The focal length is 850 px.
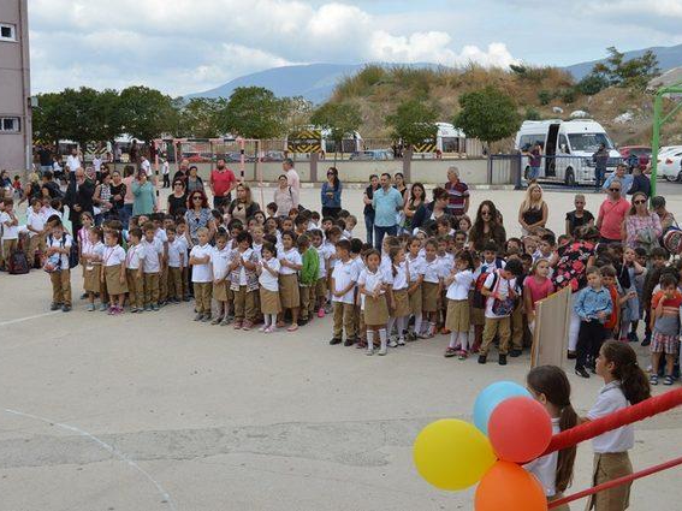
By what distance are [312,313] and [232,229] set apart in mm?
1669

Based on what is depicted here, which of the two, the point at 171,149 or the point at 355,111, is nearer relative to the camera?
the point at 171,149

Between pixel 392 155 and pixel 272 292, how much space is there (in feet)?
107

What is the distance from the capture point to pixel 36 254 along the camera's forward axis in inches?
630

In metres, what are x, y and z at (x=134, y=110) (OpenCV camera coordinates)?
(-10.90, -7.67, 44.62)

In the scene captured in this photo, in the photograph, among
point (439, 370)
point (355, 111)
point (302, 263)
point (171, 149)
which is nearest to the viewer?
point (439, 370)

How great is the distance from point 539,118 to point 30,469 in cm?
5374

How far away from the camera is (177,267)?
12.8 meters

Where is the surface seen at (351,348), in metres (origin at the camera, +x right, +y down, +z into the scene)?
(0.13, 1.14, 10.42)

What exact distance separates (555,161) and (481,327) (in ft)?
79.6

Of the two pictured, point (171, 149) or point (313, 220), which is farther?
point (171, 149)

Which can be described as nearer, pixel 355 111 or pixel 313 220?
pixel 313 220

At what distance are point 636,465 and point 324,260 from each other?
608cm

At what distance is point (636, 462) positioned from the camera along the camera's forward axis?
22.3 feet

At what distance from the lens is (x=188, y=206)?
46.4 ft

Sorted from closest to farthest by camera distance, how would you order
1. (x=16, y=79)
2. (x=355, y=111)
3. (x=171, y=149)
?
(x=16, y=79) < (x=171, y=149) < (x=355, y=111)

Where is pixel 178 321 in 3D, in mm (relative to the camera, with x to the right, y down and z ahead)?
(-2268, 924, 11841)

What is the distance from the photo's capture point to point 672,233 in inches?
435

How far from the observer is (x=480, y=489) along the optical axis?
120 inches

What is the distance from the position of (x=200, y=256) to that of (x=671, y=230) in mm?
6352

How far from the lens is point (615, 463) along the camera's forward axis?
4.88 meters

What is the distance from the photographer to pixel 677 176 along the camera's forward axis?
36.2 meters

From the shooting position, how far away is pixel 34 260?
52.6ft
